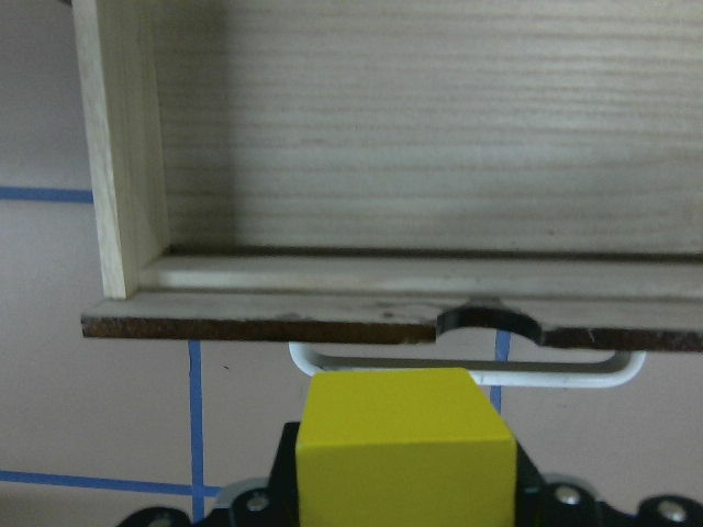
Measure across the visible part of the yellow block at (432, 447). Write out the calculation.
Actual size ≈ 4.9 cm
Edges: (297, 447), (515, 447)
Size in pixels = 515 - 297 = 218 px
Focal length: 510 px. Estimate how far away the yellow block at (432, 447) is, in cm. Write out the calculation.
Depth = focal length × actual size / size in pixels = 510 × 4.9 / 218 = 11.5 cm
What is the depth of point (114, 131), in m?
0.223
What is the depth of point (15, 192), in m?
0.388
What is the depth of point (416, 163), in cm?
26.6
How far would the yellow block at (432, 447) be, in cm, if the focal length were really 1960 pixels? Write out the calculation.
Depth = focal length × actual size / size in pixels = 1960 × 4.9 / 218 = 44.1 cm
